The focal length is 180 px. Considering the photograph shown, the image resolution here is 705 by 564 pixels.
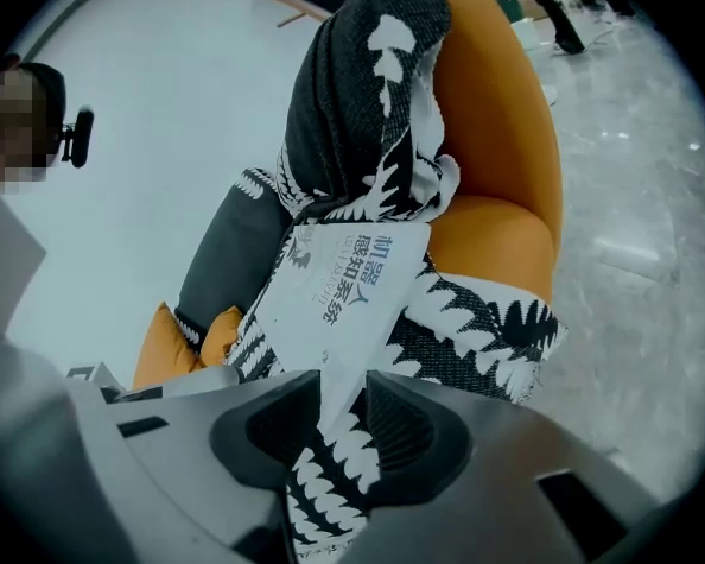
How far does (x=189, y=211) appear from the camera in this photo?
1.478 ft

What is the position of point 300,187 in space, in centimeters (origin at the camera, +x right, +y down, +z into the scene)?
(-8.8, -16.6, 28.4)

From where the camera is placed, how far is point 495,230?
0.380ft

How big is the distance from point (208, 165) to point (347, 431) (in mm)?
783

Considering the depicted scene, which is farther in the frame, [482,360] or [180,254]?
[180,254]

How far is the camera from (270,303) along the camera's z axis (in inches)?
11.27

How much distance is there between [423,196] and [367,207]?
0.182 ft

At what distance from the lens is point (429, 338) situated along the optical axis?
116 mm

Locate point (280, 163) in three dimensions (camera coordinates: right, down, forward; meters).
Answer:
(-0.135, -0.229, 0.292)

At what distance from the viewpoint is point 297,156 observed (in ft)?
0.693

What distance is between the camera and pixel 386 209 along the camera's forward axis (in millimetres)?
155

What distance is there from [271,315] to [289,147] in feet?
0.846

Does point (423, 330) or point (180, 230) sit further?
point (180, 230)

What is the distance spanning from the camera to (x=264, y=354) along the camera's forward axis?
25.8 centimetres

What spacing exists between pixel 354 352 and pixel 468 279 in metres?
0.102

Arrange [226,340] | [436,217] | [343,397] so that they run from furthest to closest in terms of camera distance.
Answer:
[226,340] → [436,217] → [343,397]

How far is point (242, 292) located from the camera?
0.504m

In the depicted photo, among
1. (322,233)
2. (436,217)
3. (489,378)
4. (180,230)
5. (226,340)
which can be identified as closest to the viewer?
(489,378)

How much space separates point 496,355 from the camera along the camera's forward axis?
87mm

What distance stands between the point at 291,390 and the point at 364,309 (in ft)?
0.292

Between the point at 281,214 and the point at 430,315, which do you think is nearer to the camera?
the point at 430,315

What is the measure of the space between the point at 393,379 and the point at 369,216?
0.485 ft

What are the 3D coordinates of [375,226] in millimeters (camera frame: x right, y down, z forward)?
(22, -53, 167)
